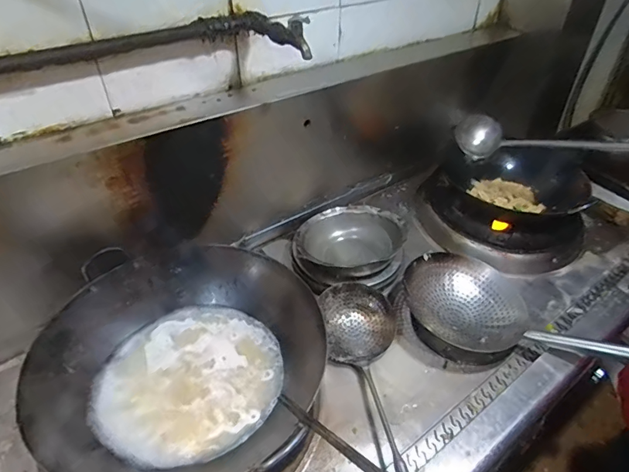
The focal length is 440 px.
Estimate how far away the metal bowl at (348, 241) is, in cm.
120.2
